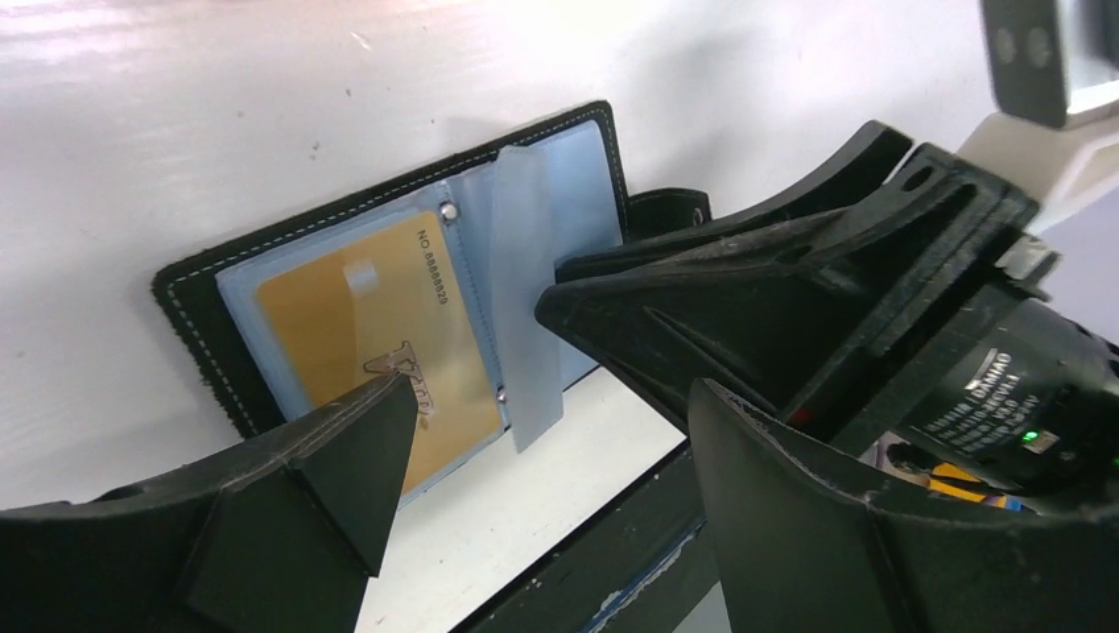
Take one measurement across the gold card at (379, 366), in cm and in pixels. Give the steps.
Physical size ≈ 5.4 cm
Edges: (309, 397), (470, 327)
Apparent size = √((470 − 309)² + (397 − 327)²) = 176 px
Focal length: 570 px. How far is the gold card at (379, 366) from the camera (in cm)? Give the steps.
Distance from the camera = focal length × physical size ÷ apparent size = 570 × 5.4 ÷ 176 = 17.5 cm
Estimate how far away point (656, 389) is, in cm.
18.1
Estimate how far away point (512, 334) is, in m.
0.20
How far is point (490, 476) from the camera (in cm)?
22.8
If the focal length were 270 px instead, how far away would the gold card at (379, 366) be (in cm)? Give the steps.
Distance from the camera = focal length × physical size ÷ apparent size = 270 × 5.4 ÷ 176 = 8.3 cm
